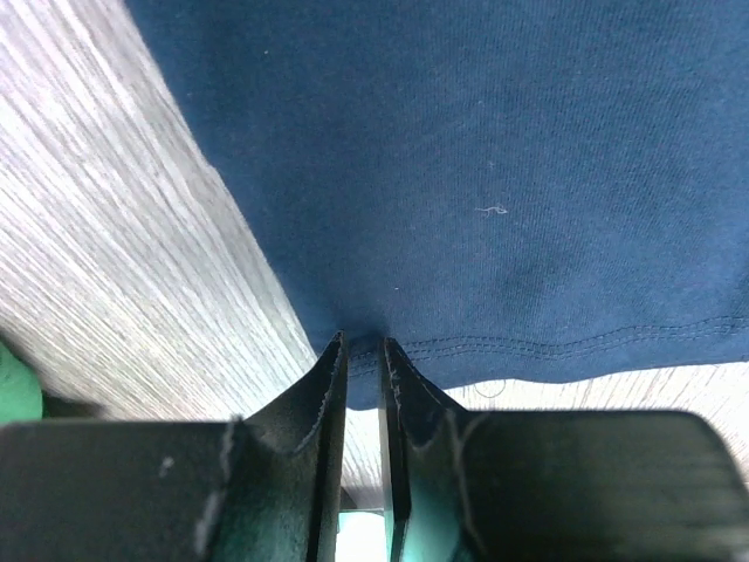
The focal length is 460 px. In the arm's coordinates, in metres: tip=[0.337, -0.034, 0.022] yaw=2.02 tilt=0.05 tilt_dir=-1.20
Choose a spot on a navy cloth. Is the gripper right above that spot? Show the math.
Navy cloth: at (497, 184)
Where the gripper would land: (366, 328)
Gap right in the image: about 0.030 m
Gap up in the image: about 0.062 m
Image right, in the arm's axes = (cos(yaw), sin(yaw)) = (cos(2.02), sin(2.02)) = (-0.434, 0.901)
Image up, in the arm's axes = (-sin(yaw), cos(yaw)) = (-0.901, -0.434)
Move = gap right * image right + gap up * image up = 0.030 * (-0.434, 0.901) + 0.062 * (-0.901, -0.434) = (-0.069, 0.000) m
New position = tip + move = (0.337, -0.034) + (-0.069, 0.000) = (0.268, -0.034) m
Distance to move = sqrt((-0.069)^2 + 0.000^2) = 0.069 m
Lined up (within 0.02 m)? 0.069 >= 0.02, so no
